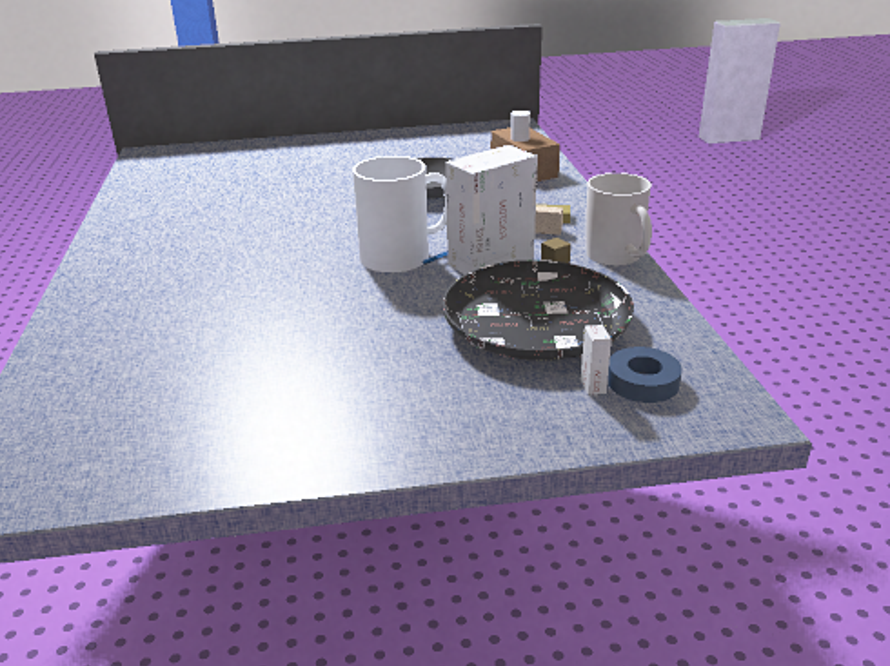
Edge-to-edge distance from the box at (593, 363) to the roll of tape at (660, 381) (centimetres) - 0.6 cm
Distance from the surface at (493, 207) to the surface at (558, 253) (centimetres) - 10.3 cm
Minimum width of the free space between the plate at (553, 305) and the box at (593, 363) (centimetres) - 1.6 cm
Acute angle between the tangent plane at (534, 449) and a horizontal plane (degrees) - 0°
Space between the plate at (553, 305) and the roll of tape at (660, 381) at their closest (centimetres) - 1.5 cm
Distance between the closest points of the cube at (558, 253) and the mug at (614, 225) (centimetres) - 2.5 cm
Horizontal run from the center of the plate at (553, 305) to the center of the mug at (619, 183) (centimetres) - 19.9 cm
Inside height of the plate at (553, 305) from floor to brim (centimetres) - 2.1 cm
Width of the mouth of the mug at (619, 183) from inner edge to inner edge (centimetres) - 6.8 cm
